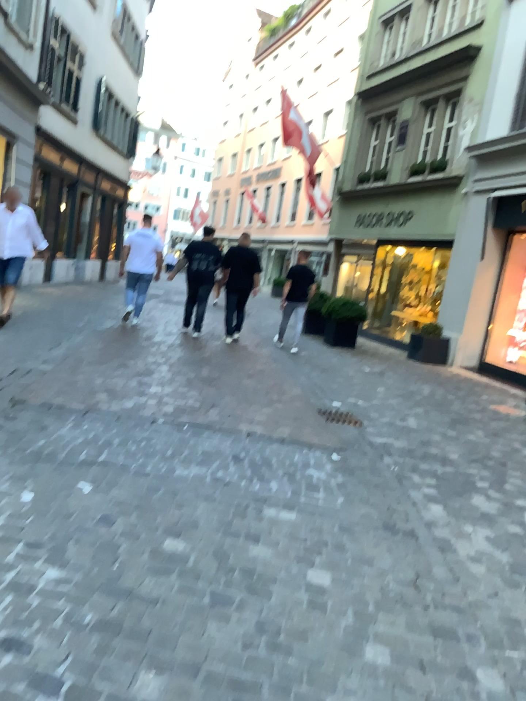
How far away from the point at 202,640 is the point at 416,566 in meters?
1.29

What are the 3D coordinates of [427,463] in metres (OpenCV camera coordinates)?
(1.33, 0.96, 4.69)

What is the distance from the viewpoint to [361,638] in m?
2.15

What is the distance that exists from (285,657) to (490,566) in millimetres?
1489

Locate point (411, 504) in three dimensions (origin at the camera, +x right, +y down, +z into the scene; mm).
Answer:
(946, 1023, 3711)

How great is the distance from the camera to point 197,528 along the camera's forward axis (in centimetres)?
277

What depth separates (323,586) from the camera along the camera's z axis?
2.47m

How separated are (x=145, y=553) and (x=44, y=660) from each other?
29.2 inches

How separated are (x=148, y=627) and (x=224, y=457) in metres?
1.94

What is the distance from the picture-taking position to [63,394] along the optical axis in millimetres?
4824

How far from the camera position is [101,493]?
2990 mm

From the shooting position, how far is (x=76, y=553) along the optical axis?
2.36 meters

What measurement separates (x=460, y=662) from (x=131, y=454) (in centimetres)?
222

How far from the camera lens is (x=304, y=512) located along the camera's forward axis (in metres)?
3.22

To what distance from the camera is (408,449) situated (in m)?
4.99

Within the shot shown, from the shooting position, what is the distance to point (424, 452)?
4.98 meters

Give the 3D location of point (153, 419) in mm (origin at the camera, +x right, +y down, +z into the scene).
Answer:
(-847, 594, 4555)
